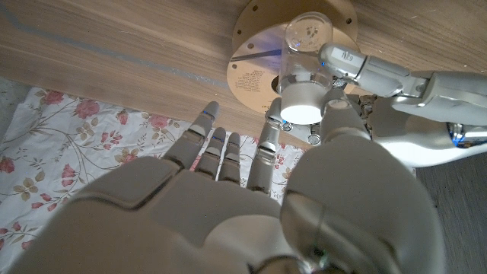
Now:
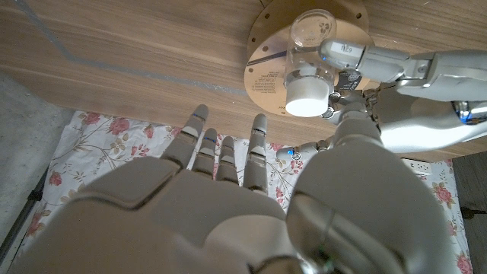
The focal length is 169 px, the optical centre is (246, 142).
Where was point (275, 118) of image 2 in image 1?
[259, 115]
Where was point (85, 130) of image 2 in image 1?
[45, 111]
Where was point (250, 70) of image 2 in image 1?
[234, 66]
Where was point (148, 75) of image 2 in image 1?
[119, 57]
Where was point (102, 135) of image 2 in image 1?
[66, 118]
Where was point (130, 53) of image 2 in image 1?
[96, 29]
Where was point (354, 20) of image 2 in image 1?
[344, 25]
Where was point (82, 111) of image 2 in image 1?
[41, 88]
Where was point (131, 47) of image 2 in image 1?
[97, 23]
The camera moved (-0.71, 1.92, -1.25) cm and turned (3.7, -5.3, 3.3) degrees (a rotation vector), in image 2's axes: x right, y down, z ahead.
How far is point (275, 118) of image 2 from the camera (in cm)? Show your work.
Match in image 1: (259, 115)
Lens distortion: small
Corrected for the turn = (259, 115) rotated by (-3.7, 5.3, -3.3) degrees = (273, 125)
Disparity in y = 125 - 118 = 7 px, too small to triangulate
Estimated depth ≈ 50.8 cm
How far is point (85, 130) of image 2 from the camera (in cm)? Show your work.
Match in image 1: (45, 111)
Lens distortion: small
Corrected for the turn = (45, 111) rotated by (-3.7, 5.3, -3.3) degrees = (79, 135)
Disparity in x = 79 - 85 = -6 px, too small to triangulate
Estimated depth ≈ 56.2 cm
